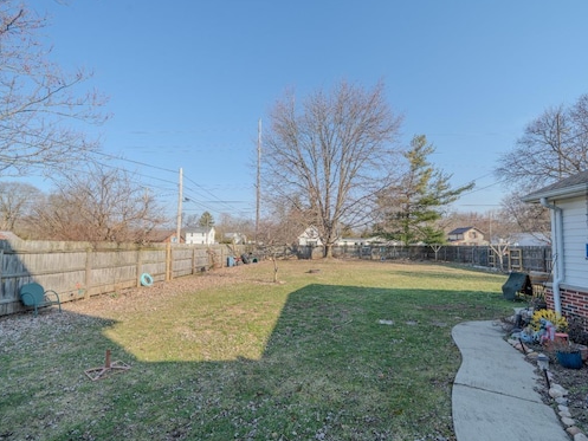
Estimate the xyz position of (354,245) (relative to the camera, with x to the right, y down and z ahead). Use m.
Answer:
(6.17, 2.51, 28.06)

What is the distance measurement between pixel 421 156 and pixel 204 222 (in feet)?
136

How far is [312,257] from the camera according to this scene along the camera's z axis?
24232mm

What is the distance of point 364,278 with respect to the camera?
40.3 ft

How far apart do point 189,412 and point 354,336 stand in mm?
2772

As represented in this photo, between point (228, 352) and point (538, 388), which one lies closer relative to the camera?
point (538, 388)

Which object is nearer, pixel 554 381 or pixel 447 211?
pixel 554 381

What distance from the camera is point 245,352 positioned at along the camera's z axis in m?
4.08

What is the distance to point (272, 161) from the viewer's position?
21472 mm

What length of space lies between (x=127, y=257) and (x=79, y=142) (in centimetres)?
564

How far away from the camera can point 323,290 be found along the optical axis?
30.1ft

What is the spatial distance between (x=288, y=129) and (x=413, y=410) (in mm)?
19987

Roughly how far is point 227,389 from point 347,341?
205cm

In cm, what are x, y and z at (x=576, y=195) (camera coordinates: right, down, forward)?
(442, -39, 405)

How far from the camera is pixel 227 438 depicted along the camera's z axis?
89.0 inches

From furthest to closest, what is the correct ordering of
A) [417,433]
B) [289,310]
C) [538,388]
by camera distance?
[289,310] → [538,388] → [417,433]

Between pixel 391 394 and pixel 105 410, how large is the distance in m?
2.68

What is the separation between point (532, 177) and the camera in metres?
14.4

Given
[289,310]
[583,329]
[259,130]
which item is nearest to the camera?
[583,329]

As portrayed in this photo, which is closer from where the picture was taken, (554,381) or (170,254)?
(554,381)

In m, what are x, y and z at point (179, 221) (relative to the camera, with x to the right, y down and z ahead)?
(-6.30, 0.12, 17.10)

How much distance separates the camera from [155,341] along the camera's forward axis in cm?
468

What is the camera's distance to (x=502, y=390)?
271 cm
